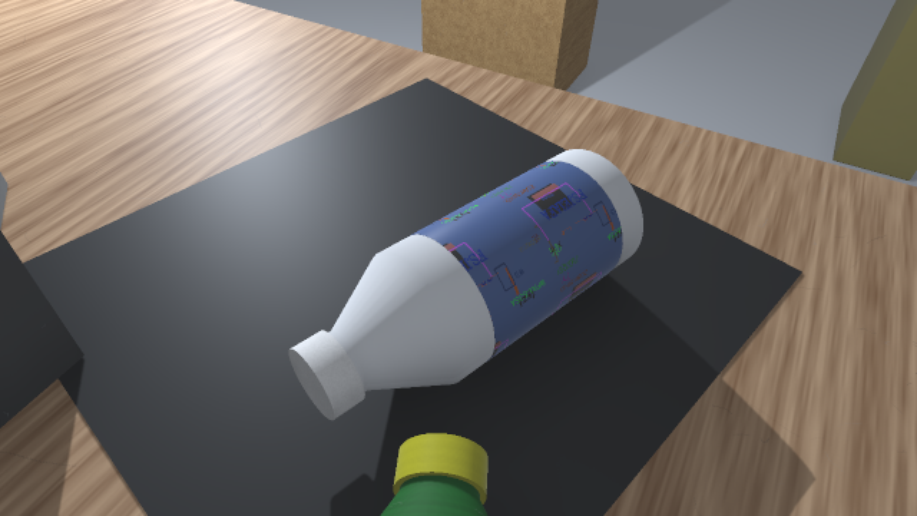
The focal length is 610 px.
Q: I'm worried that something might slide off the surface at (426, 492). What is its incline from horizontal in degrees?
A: 30°
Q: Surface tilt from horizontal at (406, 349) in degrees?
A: 60°
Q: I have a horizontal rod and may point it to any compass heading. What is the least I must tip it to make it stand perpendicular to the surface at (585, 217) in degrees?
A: 52°
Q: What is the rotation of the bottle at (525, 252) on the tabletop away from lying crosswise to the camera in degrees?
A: 41°
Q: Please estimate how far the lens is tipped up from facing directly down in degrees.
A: 46°
